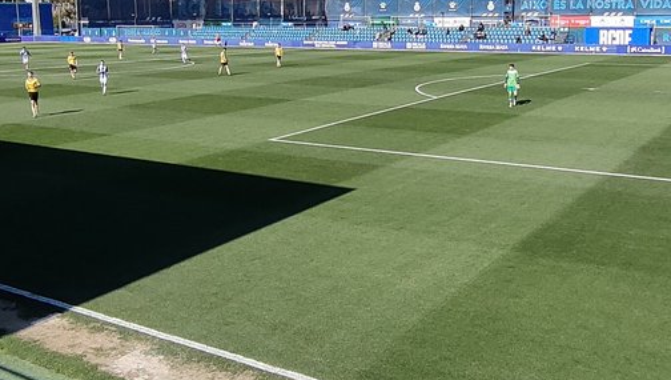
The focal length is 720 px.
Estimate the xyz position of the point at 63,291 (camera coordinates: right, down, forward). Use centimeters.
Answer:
(-387, 140, 1051)

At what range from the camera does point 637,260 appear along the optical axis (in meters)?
11.3

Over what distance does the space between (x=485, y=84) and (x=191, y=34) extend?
4892cm

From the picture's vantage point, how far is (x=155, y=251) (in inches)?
475

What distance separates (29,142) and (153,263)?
1168cm

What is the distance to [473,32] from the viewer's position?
77468 mm

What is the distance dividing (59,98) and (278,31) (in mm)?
44236

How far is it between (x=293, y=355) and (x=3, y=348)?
3.48 meters

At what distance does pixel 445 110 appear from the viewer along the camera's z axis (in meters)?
26.4

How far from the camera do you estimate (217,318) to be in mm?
9541

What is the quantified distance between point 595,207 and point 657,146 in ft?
23.4

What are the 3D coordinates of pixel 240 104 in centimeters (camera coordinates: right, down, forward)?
(-374, -341, 2812)

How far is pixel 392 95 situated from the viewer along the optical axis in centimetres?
3071

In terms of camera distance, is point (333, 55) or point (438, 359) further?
point (333, 55)

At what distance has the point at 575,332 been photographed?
29.3ft

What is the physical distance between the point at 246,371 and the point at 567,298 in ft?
14.7

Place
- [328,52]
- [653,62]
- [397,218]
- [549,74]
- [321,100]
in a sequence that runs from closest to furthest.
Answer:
[397,218]
[321,100]
[549,74]
[653,62]
[328,52]

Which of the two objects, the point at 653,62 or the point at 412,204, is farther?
the point at 653,62

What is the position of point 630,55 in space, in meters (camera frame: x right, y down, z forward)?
(22.11, -10.17, 53.02)

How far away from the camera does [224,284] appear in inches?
418

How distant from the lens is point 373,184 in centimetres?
1593

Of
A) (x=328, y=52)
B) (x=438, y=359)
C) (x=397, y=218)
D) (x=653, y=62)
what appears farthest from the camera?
(x=328, y=52)

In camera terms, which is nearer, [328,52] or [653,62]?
[653,62]
